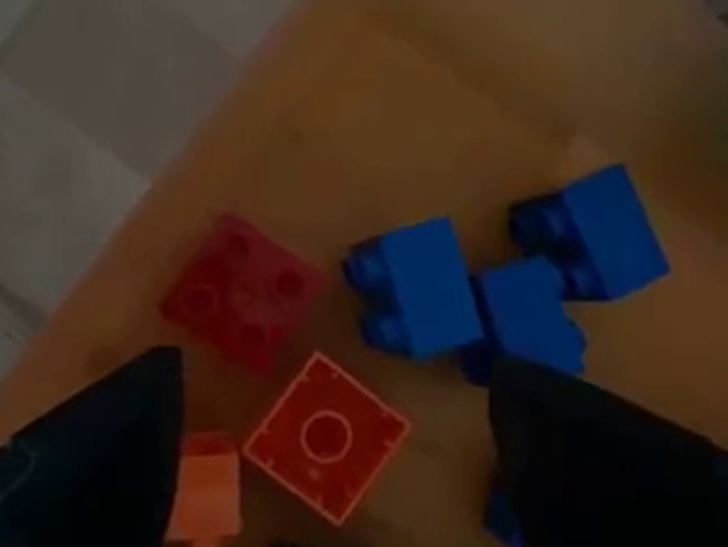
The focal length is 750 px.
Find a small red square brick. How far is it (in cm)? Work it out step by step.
Location: (327, 437)
Endpoints: (277, 400), (376, 476)
Size in pixels = sqrt((376 - 277)^2 + (476 - 400)^2) = 125 px
Real size ≈ 3.2 cm
Distance = focal length * real size / size in pixels = 750 * 3.2 / 125 = 19.2 cm
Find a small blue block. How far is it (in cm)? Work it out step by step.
Location: (403, 267)
Endpoints: (393, 230), (429, 354)
Size in pixels = sqrt((429 - 393)^2 + (354 - 230)^2) = 129 px
Real size ≈ 3.2 cm
Distance = focal length * real size / size in pixels = 750 * 3.2 / 129 = 18.6 cm
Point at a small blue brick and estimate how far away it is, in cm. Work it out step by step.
Location: (582, 224)
Endpoints: (564, 189), (612, 299)
Size in pixels = sqrt((612 - 564)^2 + (299 - 189)^2) = 120 px
Real size ≈ 3.1 cm
Distance = focal length * real size / size in pixels = 750 * 3.1 / 120 = 19.4 cm
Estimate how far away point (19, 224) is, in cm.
20.5
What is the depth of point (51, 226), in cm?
20.6
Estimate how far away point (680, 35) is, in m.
0.17
